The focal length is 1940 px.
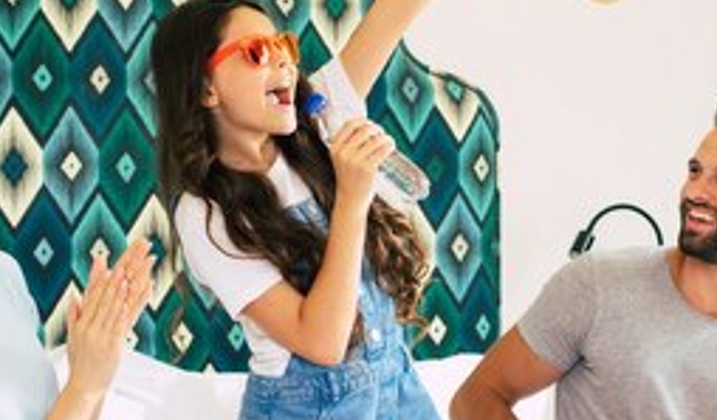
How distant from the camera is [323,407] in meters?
2.64

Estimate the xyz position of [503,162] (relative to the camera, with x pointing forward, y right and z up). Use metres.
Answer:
(4.15, 0.31, 0.10)

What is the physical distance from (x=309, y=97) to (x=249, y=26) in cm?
16

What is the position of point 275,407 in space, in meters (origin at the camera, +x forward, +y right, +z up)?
(2.66, -0.11, -0.27)

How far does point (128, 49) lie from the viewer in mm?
3789

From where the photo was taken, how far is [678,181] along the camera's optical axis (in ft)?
14.2

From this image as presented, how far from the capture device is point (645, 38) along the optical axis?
4300 mm

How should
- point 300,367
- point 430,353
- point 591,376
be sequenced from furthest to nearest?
1. point 430,353
2. point 591,376
3. point 300,367

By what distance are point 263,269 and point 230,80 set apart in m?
0.27

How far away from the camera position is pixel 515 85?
416cm

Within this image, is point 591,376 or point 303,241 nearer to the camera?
point 303,241

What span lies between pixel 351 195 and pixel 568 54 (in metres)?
1.76

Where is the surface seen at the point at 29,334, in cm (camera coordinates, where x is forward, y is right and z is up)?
(245, -41, -15)

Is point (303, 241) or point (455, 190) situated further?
point (455, 190)

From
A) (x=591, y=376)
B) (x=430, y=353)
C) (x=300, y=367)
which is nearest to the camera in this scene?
(x=300, y=367)

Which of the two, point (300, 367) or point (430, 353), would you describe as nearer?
point (300, 367)

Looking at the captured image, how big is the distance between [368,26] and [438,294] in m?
1.14

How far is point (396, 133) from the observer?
13.2ft

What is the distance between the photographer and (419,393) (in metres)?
2.81

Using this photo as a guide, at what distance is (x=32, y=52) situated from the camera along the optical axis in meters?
3.71

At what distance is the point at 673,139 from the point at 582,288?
1.18 m

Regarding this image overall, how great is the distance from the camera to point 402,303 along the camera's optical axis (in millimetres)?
2821

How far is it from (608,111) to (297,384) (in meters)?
1.80
